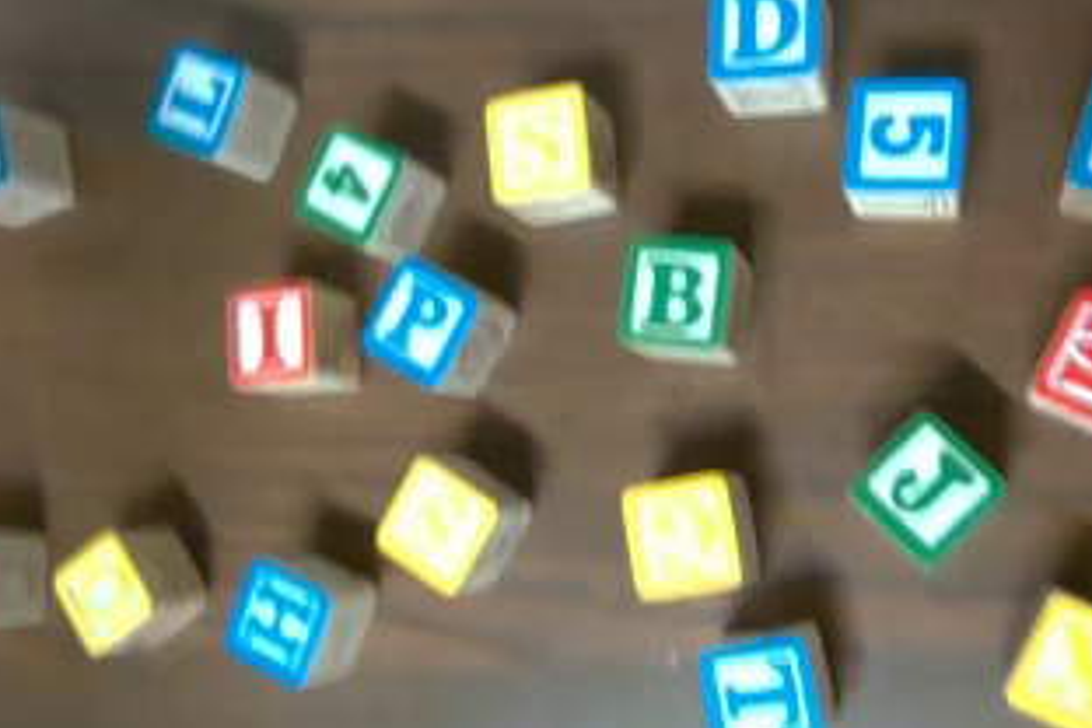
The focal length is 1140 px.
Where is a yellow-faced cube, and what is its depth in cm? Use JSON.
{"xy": [687, 516], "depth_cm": 31.1}
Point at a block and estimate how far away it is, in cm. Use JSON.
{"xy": [1090, 663], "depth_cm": 28.1}
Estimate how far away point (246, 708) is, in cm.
38.4
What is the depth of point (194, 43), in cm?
39.4
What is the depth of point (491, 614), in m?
0.36
